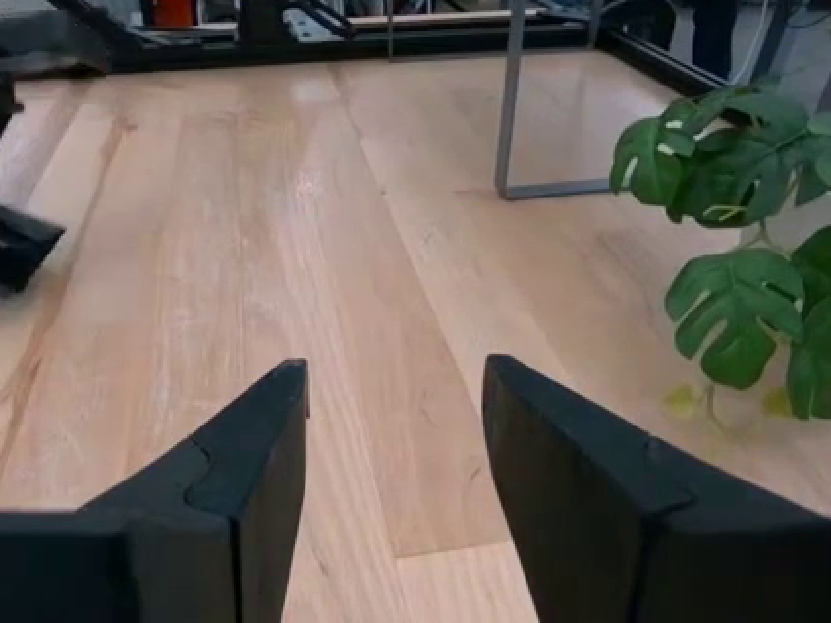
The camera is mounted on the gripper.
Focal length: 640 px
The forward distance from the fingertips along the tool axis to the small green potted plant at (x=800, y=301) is 119 mm.
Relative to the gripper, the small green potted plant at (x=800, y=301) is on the right.
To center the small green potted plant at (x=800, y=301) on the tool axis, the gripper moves 165 mm right and 36 mm down.
